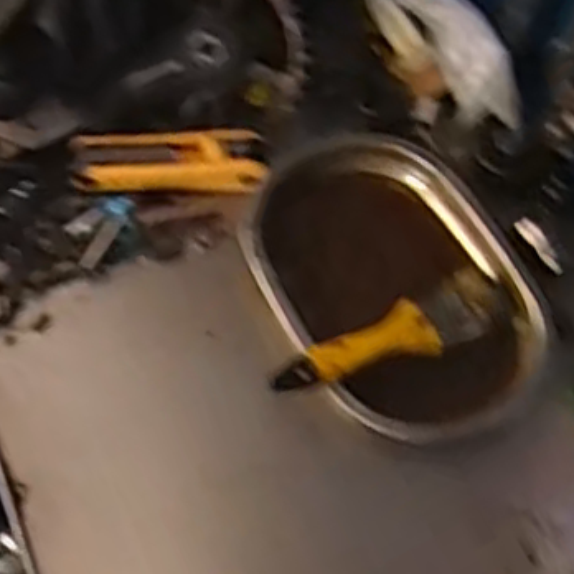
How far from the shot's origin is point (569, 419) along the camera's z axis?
25.38 inches

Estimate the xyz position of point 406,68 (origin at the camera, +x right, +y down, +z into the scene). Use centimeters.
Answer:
(8.6, -15.9, 74.8)

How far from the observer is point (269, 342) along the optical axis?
62.4cm

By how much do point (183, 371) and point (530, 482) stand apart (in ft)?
0.707

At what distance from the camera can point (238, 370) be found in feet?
2.027

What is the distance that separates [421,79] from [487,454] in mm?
279

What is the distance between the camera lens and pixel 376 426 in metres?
0.608

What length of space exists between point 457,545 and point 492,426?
0.077 meters

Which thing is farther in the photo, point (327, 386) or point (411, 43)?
point (411, 43)

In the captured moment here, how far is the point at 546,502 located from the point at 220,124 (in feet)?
1.070

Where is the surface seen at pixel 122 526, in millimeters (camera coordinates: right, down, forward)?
(-92, 135, 573)

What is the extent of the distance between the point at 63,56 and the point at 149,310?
7.05 inches

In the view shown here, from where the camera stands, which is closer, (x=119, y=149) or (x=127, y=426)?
(x=127, y=426)

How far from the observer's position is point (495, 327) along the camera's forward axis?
65.9 centimetres

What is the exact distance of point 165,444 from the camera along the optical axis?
0.599m

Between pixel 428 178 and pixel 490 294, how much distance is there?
8.5 cm

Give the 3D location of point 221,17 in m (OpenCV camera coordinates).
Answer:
(-0.045, -0.188, 0.706)

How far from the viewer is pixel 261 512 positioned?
0.581 meters

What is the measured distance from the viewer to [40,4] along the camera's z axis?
64.3cm

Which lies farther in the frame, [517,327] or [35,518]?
[517,327]

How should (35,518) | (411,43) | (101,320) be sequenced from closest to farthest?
(35,518)
(101,320)
(411,43)

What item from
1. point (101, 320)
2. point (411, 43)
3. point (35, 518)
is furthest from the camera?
point (411, 43)

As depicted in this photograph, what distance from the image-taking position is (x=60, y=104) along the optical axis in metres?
0.679
